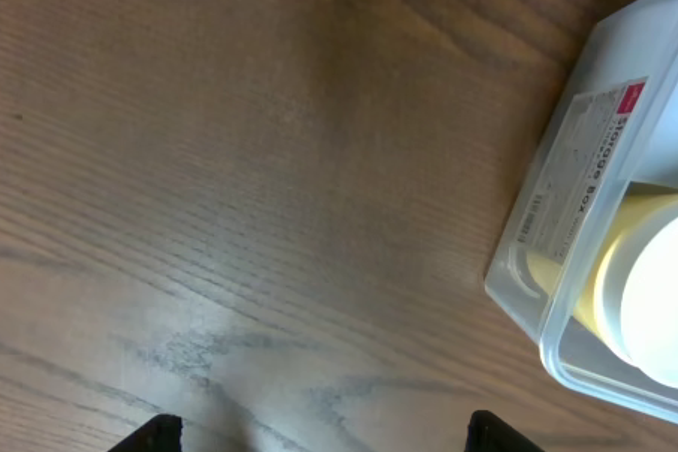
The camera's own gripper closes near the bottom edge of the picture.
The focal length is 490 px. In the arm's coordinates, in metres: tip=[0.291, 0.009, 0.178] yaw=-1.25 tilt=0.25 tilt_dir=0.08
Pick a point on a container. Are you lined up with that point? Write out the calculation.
Container: pixel (636, 86)
Where the gripper would land: (291, 254)
Offset right in the image ≈ 0.137 m
Offset up in the image ≈ 0.084 m
Image right, in the arm's axes = (cos(yaw), sin(yaw)) = (cos(-1.25), sin(-1.25)) = (0.315, -0.949)
Image up, in the arm's axes = (-sin(yaw), cos(yaw)) = (0.949, 0.315)
Move = offset right × image right + offset up × image up = 0.137 × (0.315, -0.949) + 0.084 × (0.949, 0.315) = (0.123, -0.104) m
Goal = tip + move = (0.291, 0.009) + (0.123, -0.104) = (0.414, -0.095) m
Distance to move = √(0.123² + (-0.104)²) = 0.161 m
Lined up (within 0.02 m)? 0.161 ≥ 0.02, so no
